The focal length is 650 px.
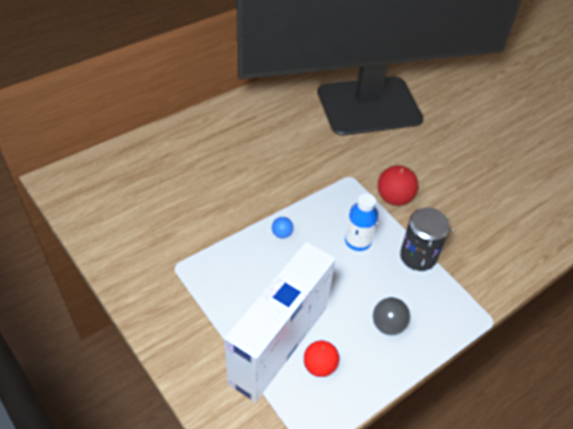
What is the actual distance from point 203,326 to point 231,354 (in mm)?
174

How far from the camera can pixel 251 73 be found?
52.64 inches

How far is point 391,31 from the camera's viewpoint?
4.369 ft

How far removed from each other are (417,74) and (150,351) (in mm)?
923

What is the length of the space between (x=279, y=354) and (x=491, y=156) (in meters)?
0.700

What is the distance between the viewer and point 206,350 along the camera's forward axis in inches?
43.05

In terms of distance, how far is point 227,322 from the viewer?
112.7 cm

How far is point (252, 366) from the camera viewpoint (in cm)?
94.2

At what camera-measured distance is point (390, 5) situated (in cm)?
128.2

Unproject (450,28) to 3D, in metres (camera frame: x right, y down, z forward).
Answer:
(0.347, -0.396, 1.360)

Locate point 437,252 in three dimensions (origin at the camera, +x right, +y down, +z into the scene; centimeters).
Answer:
(27.3, 6.9, 116.2)

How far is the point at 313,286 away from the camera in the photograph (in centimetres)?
99.5

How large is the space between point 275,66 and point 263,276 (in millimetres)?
440

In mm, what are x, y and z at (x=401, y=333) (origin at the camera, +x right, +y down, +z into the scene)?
(195, 202, 1094)

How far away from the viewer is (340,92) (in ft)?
4.935

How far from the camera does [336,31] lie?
51.22 inches

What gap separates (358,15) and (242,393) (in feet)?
2.470
